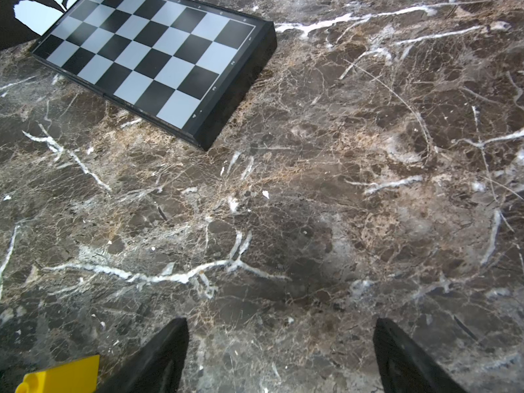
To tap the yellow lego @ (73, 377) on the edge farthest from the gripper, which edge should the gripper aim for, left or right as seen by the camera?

left

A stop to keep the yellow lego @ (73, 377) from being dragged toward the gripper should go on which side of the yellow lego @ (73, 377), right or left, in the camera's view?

right

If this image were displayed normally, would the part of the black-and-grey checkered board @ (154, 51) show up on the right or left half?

left

